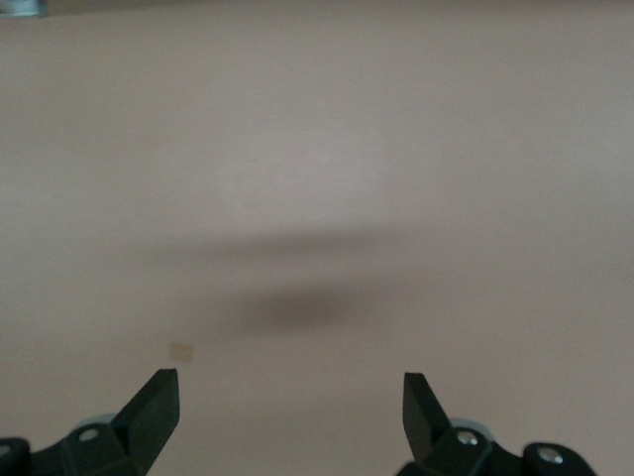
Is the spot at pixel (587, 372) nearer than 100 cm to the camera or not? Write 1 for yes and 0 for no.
1
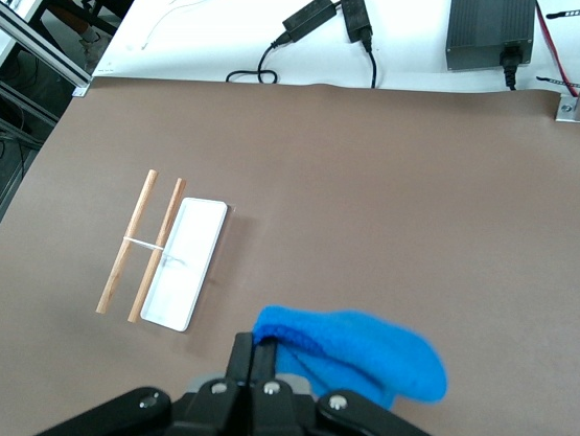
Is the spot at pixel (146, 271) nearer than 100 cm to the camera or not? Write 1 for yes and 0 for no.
1
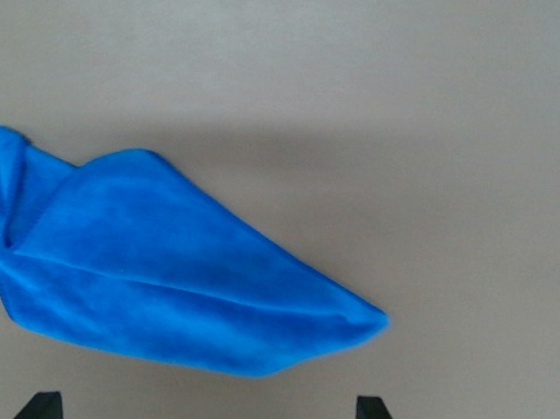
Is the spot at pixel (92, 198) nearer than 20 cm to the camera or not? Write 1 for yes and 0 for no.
0
